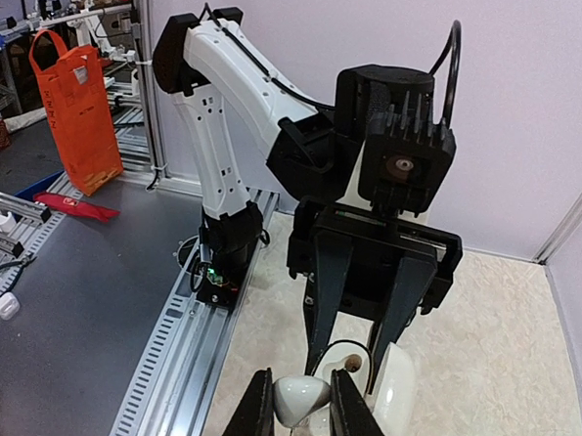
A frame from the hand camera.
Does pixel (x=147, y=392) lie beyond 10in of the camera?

yep

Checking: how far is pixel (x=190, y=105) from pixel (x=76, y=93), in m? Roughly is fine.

0.36m

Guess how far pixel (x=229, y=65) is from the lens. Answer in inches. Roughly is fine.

12in

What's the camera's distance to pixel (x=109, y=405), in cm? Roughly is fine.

40cm

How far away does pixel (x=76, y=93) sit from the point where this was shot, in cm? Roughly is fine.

55cm

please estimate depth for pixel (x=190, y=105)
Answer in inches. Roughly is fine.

16in

